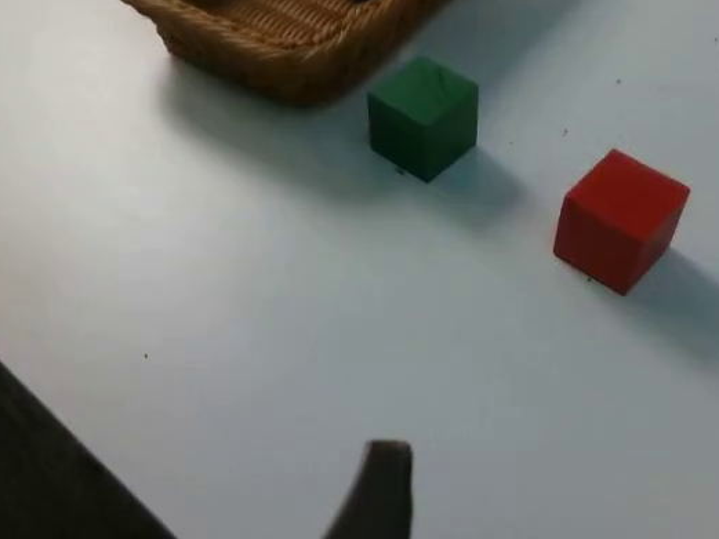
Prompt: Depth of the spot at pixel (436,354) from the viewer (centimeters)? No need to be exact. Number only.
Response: 45

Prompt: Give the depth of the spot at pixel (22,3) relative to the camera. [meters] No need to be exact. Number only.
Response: 0.67

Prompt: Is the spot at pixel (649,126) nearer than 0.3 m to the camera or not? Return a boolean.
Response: False

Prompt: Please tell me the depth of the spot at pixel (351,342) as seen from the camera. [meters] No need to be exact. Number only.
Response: 0.46

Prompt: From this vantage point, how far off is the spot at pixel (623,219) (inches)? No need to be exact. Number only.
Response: 17

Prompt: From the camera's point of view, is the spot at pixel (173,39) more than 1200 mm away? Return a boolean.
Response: False

